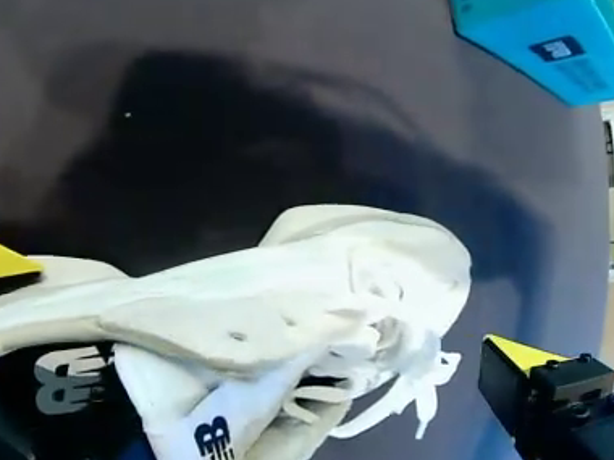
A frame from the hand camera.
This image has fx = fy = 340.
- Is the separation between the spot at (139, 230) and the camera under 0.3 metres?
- yes
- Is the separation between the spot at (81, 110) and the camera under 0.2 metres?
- yes
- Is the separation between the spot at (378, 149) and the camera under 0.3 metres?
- yes
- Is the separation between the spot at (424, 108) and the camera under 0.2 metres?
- no
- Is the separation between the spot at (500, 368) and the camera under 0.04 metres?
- no
